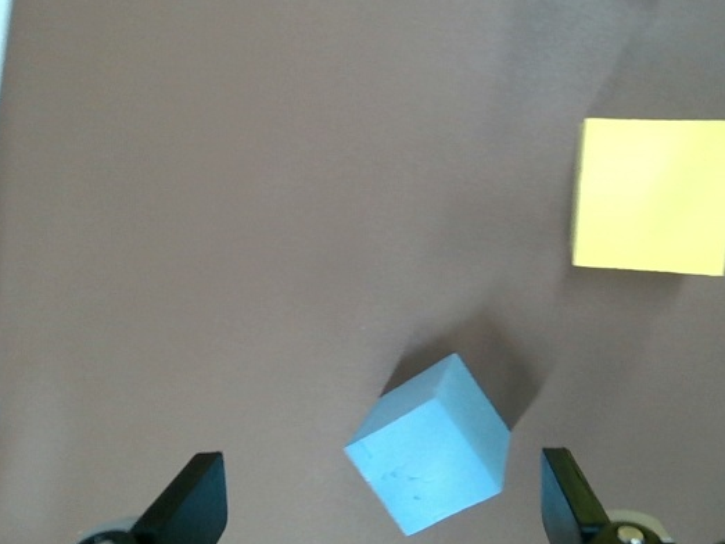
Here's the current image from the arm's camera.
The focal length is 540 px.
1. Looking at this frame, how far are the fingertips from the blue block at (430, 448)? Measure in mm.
The Euclidean distance from the gripper fingertips to the blue block at (430, 448) is 119 millimetres.
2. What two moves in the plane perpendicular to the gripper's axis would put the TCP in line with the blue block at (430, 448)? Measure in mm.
Aligning the claw with the blue block at (430, 448) in the tool frame takes 18 millimetres to the right and 48 millimetres down.
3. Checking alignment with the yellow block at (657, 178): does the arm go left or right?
To grasp the yellow block at (657, 178), the jaws have to slide right.
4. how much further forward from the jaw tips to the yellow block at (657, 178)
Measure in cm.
The gripper's remaining advance to be level with the yellow block at (657, 178) is 6.5 centimetres.
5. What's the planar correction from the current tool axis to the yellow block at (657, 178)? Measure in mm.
The sideways and vertical offset from the gripper's axis to the yellow block at (657, 178) is 109 millimetres to the right and 87 millimetres up.
